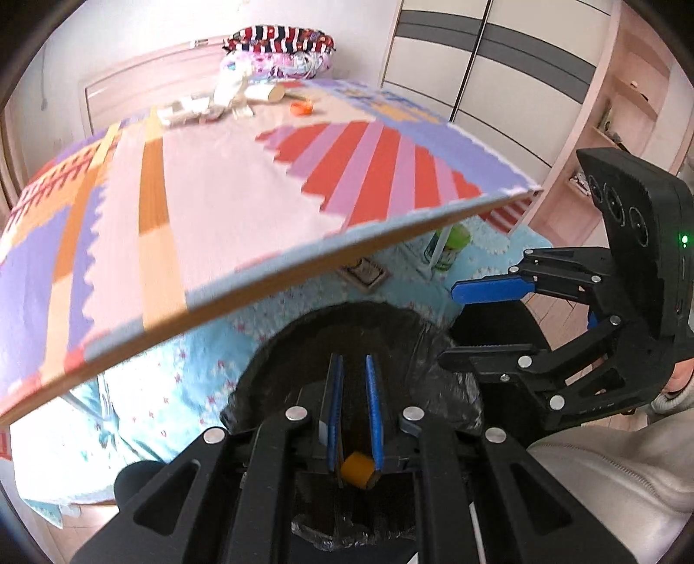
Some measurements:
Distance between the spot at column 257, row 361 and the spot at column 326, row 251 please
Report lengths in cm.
12.1 cm

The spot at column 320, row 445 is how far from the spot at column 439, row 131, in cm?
43.5 cm

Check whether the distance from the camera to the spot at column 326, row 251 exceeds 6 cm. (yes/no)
yes

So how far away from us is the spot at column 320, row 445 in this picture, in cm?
7.0 cm

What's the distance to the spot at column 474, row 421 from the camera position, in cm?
23.4 cm

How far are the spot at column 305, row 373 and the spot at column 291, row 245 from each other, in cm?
16.9 cm

